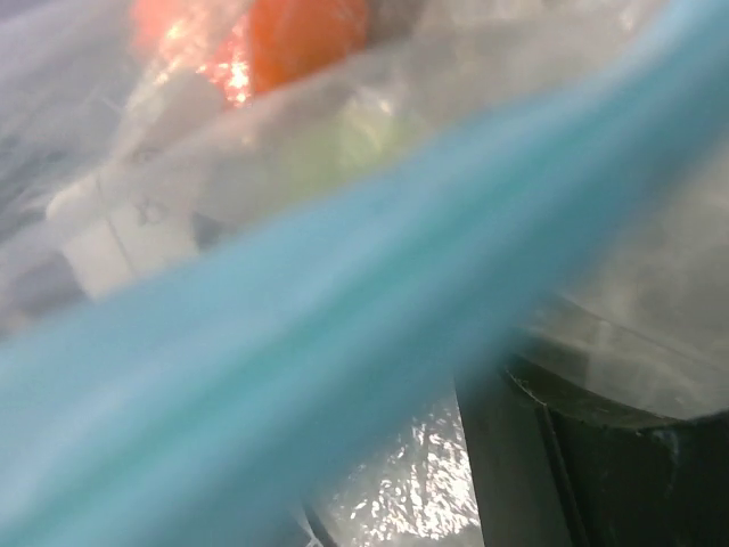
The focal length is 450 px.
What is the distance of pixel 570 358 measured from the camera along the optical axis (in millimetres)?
123

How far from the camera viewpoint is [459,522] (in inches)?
6.49

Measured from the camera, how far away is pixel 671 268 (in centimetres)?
10.1

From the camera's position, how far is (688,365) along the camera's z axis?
101mm

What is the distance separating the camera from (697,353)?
10.0cm

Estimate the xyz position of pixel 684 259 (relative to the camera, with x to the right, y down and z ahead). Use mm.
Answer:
(69, -3, 99)

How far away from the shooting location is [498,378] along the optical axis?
0.10 meters

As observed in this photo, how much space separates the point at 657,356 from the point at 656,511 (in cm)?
7.1

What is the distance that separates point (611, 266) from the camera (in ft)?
0.36

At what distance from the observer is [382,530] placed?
198 mm

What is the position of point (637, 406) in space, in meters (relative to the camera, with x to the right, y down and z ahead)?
(0.066, 0.034, 0.112)

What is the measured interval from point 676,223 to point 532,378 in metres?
0.05

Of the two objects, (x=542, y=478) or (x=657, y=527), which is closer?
(x=657, y=527)

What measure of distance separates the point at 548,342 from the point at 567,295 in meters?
0.01

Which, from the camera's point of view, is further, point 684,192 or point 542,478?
point 684,192

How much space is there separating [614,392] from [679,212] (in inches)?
1.89

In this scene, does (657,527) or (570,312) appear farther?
(570,312)
